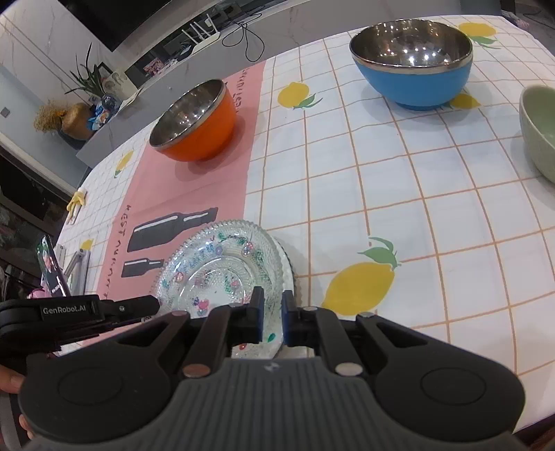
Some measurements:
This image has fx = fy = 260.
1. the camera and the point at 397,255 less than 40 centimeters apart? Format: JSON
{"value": true}
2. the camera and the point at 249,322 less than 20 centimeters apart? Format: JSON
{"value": true}
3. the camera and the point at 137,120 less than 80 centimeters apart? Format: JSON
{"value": false}
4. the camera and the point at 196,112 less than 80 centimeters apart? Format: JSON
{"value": true}
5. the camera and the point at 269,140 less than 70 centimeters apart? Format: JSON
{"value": true}
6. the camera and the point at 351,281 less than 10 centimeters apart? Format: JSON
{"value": false}
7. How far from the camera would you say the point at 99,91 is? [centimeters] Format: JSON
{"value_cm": 147.2}
